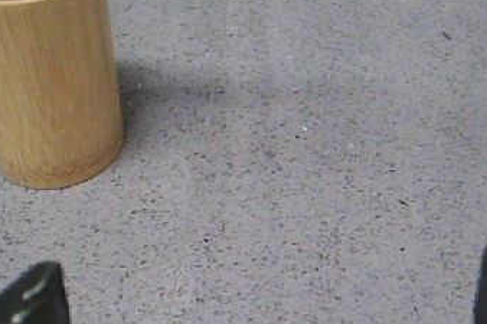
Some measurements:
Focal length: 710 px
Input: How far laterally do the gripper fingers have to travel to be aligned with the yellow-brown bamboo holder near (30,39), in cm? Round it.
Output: 11 centimeters left
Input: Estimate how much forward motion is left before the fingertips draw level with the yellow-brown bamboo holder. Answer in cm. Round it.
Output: 22 centimeters
